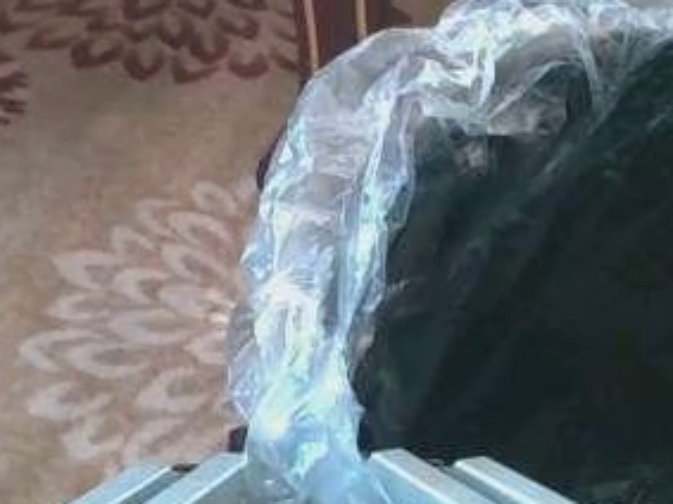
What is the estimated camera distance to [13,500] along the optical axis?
570 millimetres

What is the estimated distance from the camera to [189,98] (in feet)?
3.15

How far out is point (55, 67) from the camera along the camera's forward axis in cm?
96.5

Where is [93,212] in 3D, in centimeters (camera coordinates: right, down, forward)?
(-21.0, -3.4, 79.4)

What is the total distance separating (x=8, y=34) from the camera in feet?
3.29

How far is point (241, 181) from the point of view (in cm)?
86.3

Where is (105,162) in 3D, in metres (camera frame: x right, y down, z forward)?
(-0.214, -0.083, 0.851)

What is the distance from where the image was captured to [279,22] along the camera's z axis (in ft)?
3.66

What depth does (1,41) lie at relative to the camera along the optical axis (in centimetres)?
99.1

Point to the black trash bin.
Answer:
[667, 288]

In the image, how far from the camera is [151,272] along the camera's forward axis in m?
0.75
